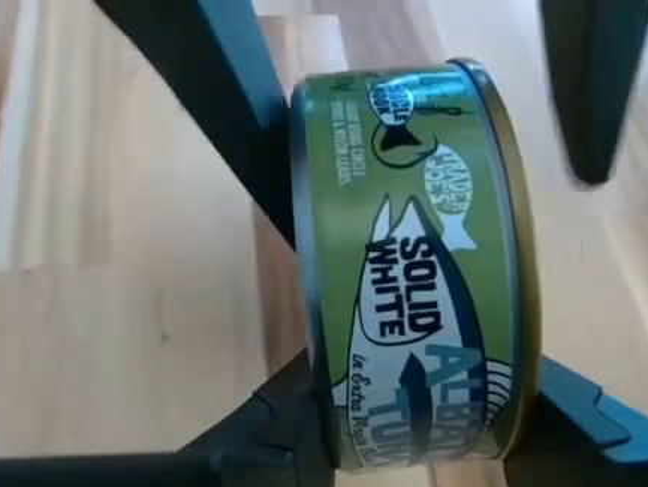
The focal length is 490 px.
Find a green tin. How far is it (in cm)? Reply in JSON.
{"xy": [410, 197], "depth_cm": 7.1}
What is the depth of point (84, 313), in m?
0.153
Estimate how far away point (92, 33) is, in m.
0.204
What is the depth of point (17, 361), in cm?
14.5
